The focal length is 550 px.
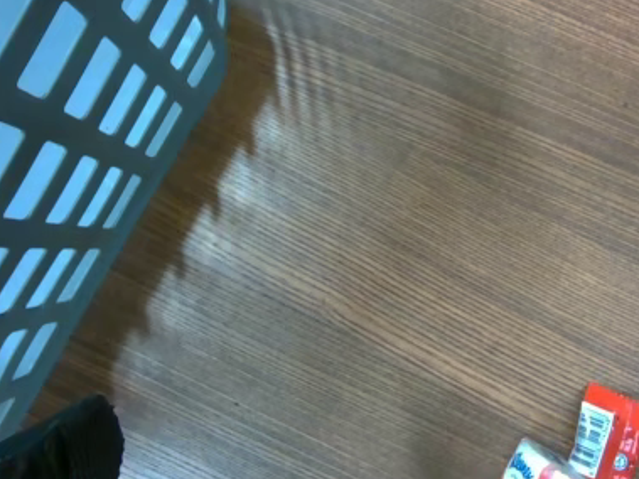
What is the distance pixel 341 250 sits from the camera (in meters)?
0.287

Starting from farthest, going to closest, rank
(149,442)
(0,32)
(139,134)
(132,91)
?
(149,442) → (139,134) → (132,91) → (0,32)

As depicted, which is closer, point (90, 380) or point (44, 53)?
point (44, 53)

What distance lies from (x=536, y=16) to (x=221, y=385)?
0.259m

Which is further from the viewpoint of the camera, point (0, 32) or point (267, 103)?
point (267, 103)

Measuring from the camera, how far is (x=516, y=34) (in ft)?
0.932

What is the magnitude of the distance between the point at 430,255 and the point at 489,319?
45mm

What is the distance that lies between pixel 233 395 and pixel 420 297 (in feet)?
0.354

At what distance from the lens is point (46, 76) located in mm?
161

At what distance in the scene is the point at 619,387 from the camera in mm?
260

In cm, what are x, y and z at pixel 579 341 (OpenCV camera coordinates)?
(13.3, 5.2, 26.5)

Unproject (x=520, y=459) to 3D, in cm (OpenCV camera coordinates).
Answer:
(9.8, 10.8, 25.7)

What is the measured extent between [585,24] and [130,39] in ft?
0.756

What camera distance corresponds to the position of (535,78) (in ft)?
0.920

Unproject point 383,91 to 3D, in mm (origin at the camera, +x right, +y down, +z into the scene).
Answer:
(35, -79, 292)

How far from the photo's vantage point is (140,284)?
0.302 meters

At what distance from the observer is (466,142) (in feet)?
0.928

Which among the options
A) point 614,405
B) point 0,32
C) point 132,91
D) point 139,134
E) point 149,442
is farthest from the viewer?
point 149,442

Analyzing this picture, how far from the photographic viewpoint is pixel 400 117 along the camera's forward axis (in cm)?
28.9

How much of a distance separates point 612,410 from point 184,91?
10.03 inches

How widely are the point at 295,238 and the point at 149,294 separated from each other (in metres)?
0.082

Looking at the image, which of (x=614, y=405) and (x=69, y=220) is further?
(x=614, y=405)

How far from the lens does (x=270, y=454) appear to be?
0.930ft
